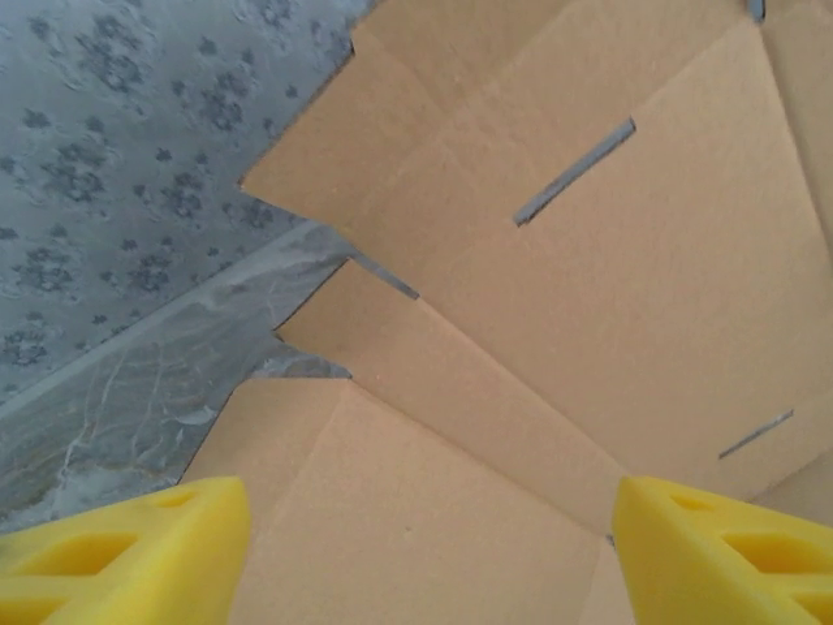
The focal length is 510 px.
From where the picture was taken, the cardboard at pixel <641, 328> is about 0.273 meters away.
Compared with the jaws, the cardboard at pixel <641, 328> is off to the right.
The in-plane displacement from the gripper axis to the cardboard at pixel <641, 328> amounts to 0.114 meters to the right and 0.053 meters down.
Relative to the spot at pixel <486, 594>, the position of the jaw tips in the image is higher.
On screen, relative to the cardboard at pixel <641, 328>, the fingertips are lower.
